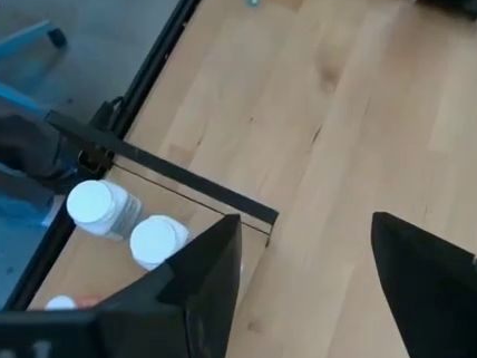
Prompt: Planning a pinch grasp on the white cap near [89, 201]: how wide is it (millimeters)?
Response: 40 millimeters

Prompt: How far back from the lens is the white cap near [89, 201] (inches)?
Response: 12.6 inches

